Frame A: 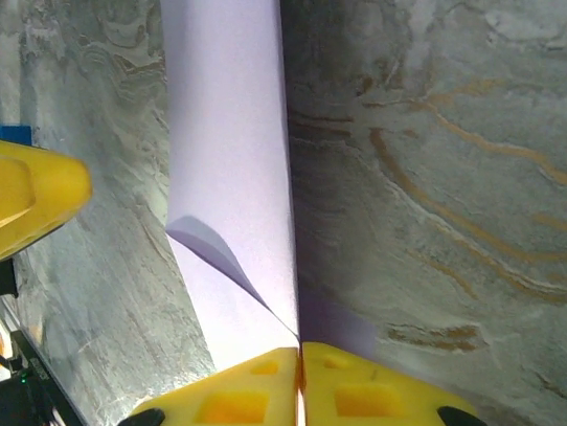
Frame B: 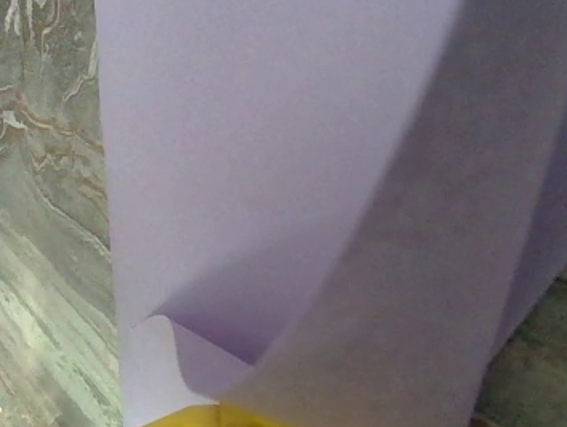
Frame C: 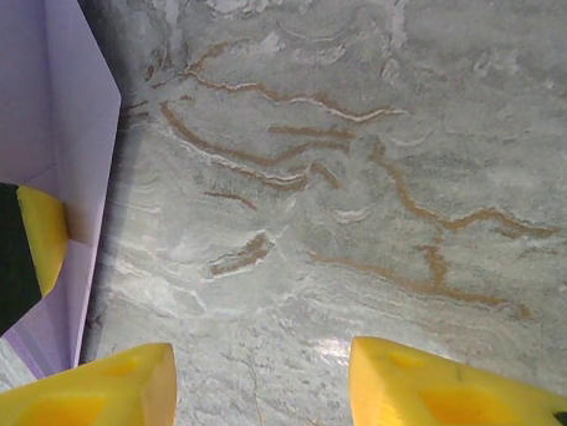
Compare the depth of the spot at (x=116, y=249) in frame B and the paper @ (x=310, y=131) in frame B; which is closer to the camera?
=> the paper @ (x=310, y=131) in frame B
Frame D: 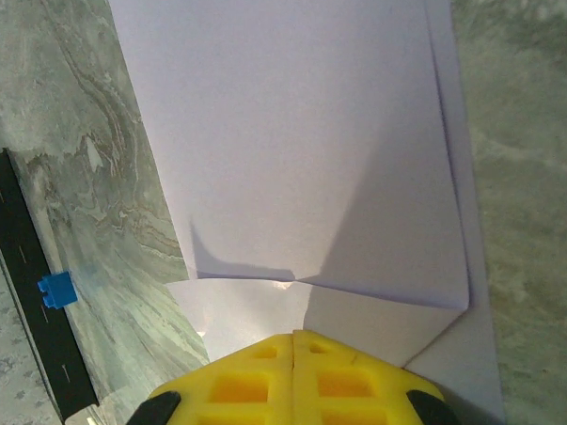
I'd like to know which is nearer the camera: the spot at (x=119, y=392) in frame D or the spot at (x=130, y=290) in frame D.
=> the spot at (x=130, y=290) in frame D
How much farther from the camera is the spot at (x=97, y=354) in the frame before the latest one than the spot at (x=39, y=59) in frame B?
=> 7.0 cm
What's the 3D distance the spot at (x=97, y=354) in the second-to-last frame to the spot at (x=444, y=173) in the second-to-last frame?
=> ~14.6 cm
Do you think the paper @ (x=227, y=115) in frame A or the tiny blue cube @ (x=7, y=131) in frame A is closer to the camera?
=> the paper
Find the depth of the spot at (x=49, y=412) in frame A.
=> ~38.0 cm
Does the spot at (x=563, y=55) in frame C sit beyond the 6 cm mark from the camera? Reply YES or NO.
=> YES
